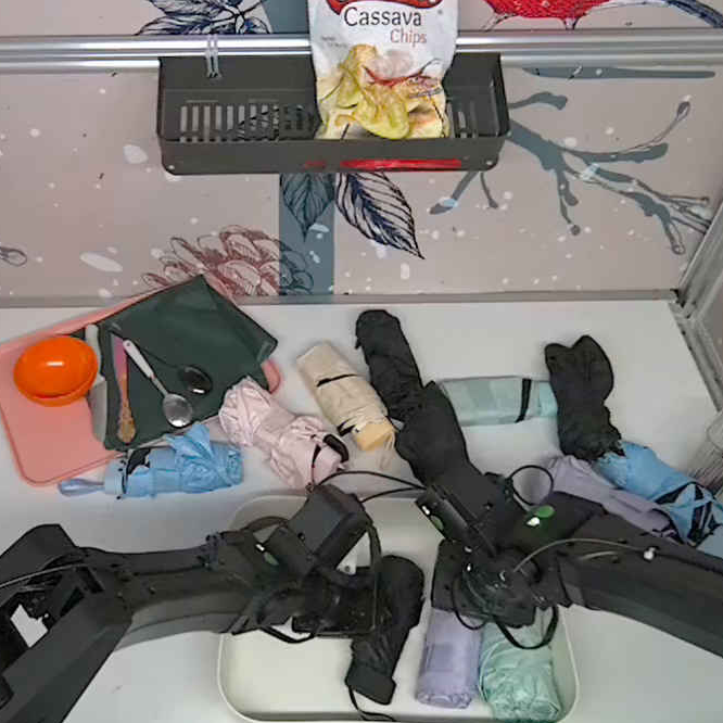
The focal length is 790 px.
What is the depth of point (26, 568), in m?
0.50
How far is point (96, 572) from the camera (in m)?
0.52
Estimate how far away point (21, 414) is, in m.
1.09
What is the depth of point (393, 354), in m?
1.11
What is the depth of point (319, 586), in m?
0.75
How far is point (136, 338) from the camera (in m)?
1.17
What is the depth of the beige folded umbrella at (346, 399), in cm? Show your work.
Actual span ~ 18.3 cm
Endpoints: (305, 349), (386, 449)
Span in the image = sqrt((386 - 305)**2 + (449 - 349)**2) = 129 px
Distance = focal length * actual span / span in the image = 790 * 18.3 / 129 = 112.1 cm
